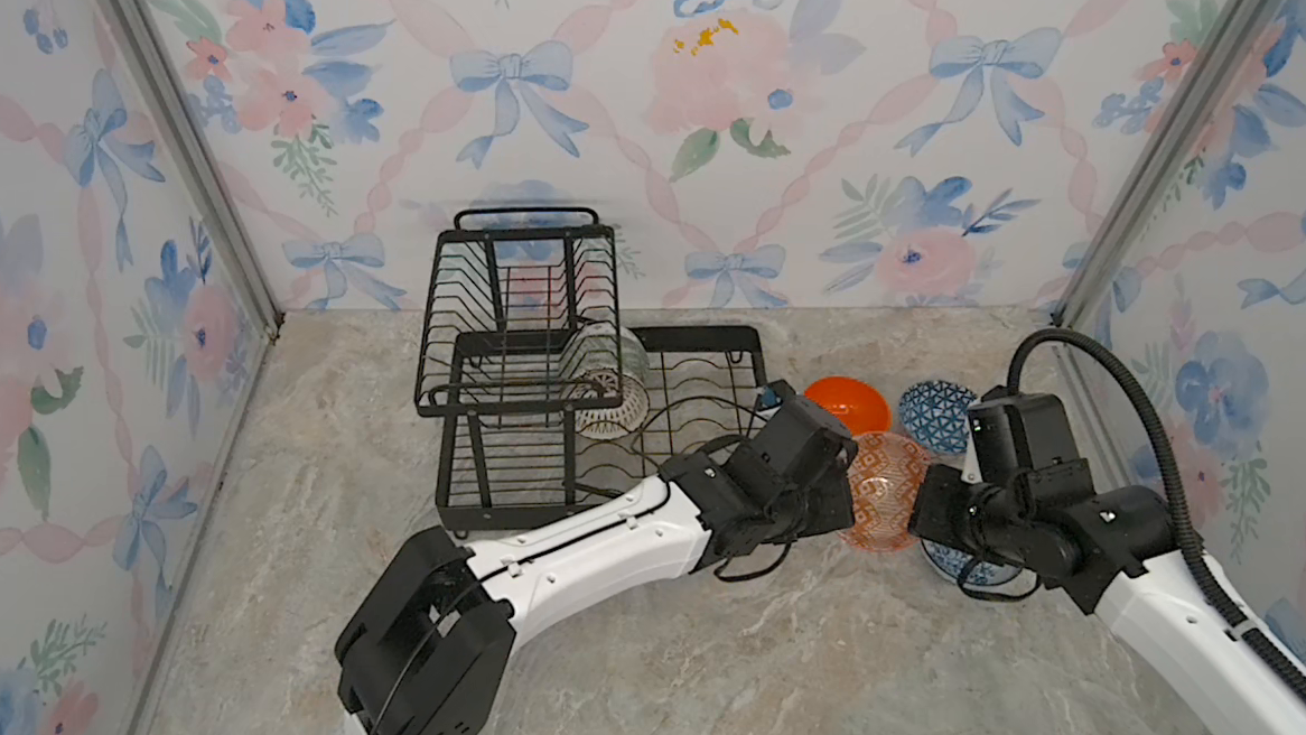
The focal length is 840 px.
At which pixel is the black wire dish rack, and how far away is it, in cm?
(552, 406), 81.3 cm
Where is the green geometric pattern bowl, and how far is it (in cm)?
(626, 351), 110.4 cm
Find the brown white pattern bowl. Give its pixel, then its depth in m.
(610, 424), 1.085 m
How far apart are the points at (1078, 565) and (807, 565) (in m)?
0.449
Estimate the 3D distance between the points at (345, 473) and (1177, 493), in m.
0.878
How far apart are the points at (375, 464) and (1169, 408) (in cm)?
100.2
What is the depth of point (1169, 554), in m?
0.519
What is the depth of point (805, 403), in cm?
67.2
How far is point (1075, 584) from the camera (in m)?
0.555
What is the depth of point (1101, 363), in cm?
57.4
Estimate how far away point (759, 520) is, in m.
0.629
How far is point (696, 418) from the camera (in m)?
1.105
